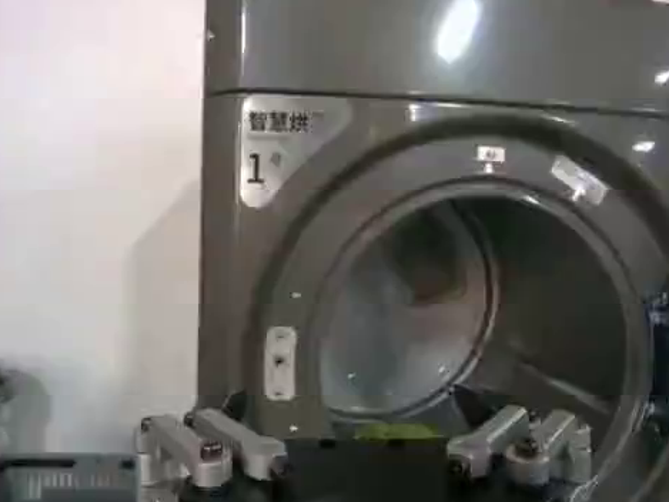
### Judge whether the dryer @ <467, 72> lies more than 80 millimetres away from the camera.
yes

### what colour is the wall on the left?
White

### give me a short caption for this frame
Gripper facing an open front-loading machine

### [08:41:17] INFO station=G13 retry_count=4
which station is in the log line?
G13

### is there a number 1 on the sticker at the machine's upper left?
Yes

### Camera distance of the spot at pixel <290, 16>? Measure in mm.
193

